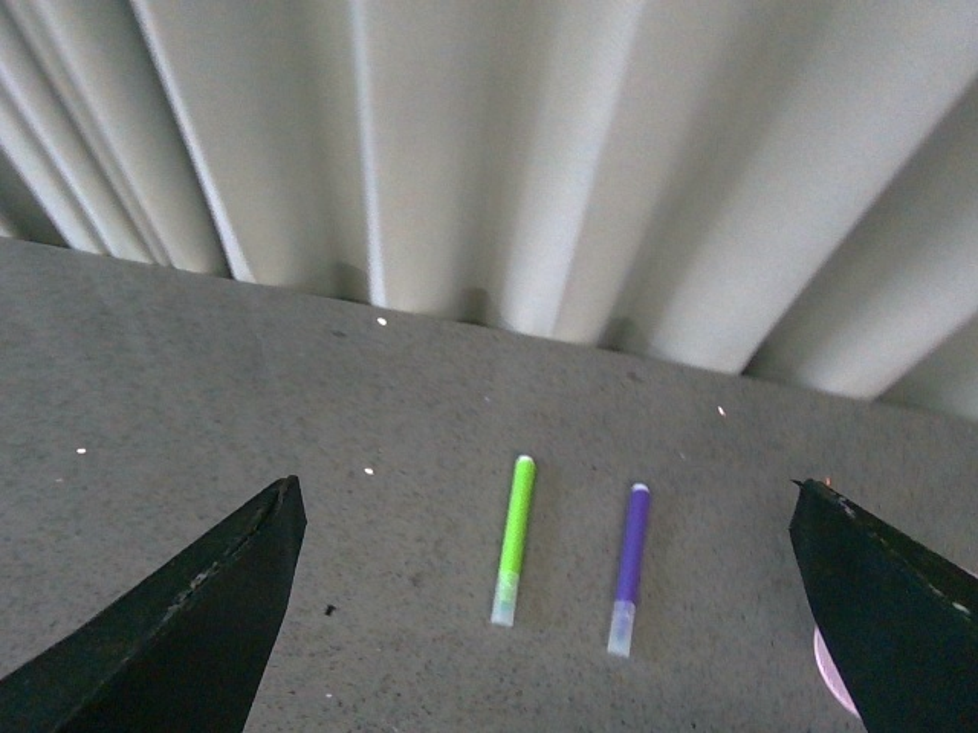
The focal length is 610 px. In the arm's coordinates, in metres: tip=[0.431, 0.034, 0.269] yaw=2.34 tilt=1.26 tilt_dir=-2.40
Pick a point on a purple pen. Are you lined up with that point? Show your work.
Purple pen: at (630, 568)
Spot straight below the gripper: below the image
Offset right in the image ≈ 0.138 m
Offset up in the image ≈ 0.151 m
Image right, in the arm's axes = (cos(yaw), sin(yaw)) = (cos(2.34), sin(2.34)) = (-0.696, 0.718)
Image up, in the arm's axes = (-sin(yaw), cos(yaw)) = (-0.718, -0.696)
Move = offset right × image right + offset up × image up = 0.138 × (-0.696, 0.718) + 0.151 × (-0.718, -0.696) = (-0.204, -0.006) m
Target = tip + move = (0.431, 0.034) + (-0.204, -0.006) = (0.227, 0.028) m
Distance to move = √((-0.204)² + (-0.006)²) = 0.204 m
Lined up (within 0.02 m)? 0.204 ≥ 0.02, so no
